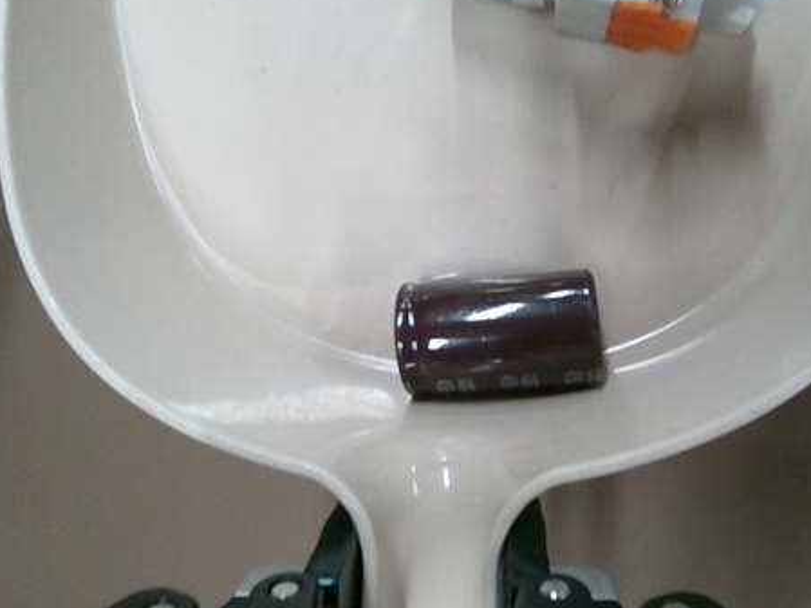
[INFO] the dark maroon cylinder at pixel (517, 334) measured width: 3.0 cm.
[INFO] length estimate for the dark maroon cylinder at pixel (517, 334): 5.3 cm.
